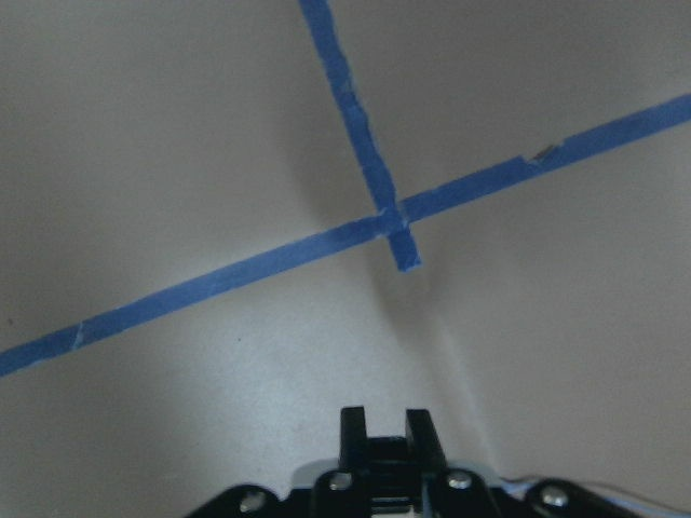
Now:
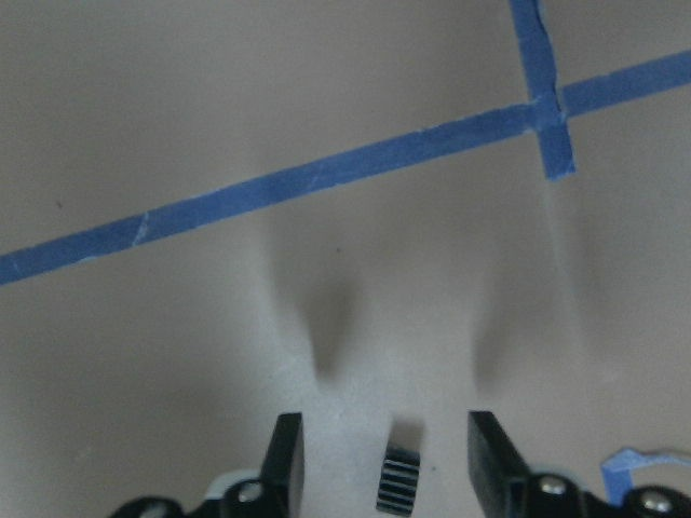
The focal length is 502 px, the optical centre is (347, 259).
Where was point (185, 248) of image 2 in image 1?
[115, 348]
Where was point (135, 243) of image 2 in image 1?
[75, 346]
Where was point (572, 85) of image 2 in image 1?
[410, 198]
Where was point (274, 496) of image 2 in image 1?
on the gripper
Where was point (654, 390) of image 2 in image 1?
[509, 429]
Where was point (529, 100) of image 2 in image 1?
[377, 213]
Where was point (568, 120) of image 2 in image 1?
[410, 225]
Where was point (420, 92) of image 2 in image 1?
[289, 212]
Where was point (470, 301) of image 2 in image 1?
[350, 371]
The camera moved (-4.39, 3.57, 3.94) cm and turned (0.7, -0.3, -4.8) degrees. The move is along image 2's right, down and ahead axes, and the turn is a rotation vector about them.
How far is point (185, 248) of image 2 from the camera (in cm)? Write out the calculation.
In image 1: (115, 348)
Lens distortion: small
Corrected for the turn = (115, 348) rotated by (-0.7, 0.3, 4.8) degrees = (111, 334)
Parallax in y = 334 - 248 = 86 px
Pixels from centre = 334 - 259 = 75 px
Depth = (focal length * move down - pixels from centre * move ahead) / parallax = (502 * 3.57 - 75 * 3.94) / 86 = (1792.14 - 295.5) / 86 = 1496.64 / 86 = 17.4 cm
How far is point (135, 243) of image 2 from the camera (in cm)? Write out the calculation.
In image 1: (75, 346)
Lens distortion: small
Corrected for the turn = (75, 346) rotated by (-0.7, 0.3, 4.8) degrees = (71, 329)
Parallax in y = 329 - 243 = 86 px
Pixels from centre = 329 - 259 = 70 px
Depth = (focal length * move down - pixels from centre * move ahead) / parallax = (502 * 3.57 - 70 * 3.94) / 86 = (1792.14 - 275.8) / 86 = 1516.34 / 86 = 17.6 cm
